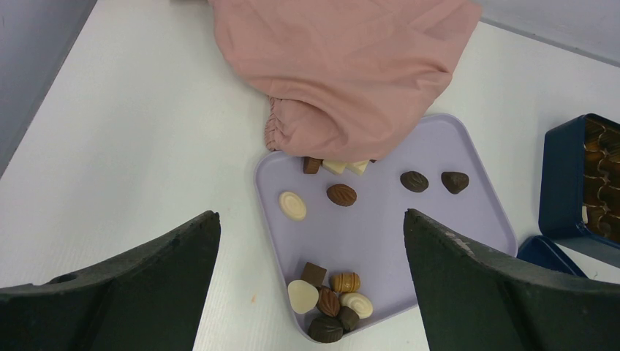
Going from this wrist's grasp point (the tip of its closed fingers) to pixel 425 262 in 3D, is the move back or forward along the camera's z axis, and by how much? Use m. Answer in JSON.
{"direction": "back", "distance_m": 0.031}

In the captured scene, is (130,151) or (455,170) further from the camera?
(455,170)

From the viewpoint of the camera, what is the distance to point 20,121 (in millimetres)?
361

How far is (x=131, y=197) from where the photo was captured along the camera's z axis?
343 millimetres

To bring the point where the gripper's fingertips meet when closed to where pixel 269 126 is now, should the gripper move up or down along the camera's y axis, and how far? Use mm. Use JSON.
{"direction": "up", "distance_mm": 78}

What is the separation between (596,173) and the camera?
16.91 inches

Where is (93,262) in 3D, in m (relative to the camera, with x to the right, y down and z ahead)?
(-0.225, 0.087, 0.318)

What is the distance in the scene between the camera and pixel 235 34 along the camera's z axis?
1.185 feet

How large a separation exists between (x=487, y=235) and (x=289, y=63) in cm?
33.6

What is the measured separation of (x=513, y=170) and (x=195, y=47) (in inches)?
18.77

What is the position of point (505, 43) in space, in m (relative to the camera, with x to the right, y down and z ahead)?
(0.324, -0.226, 0.532)

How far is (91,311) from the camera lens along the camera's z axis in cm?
6.3

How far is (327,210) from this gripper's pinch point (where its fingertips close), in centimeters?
23.2

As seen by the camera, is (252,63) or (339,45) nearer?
(252,63)

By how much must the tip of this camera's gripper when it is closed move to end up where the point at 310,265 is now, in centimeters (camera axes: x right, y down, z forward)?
(-0.3, 7.8, 19.2)

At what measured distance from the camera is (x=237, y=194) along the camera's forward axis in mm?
367

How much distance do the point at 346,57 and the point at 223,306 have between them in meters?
0.328

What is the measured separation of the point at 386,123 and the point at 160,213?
0.271m

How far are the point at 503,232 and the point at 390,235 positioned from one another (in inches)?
6.43

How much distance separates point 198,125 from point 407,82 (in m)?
0.266

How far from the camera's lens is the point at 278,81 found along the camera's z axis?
363 mm

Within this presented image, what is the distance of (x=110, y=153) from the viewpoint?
0.352 metres

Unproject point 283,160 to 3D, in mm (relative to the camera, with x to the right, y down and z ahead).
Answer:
(-39, -20, 388)

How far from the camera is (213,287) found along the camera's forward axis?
0.333 meters

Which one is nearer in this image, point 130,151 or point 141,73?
point 130,151
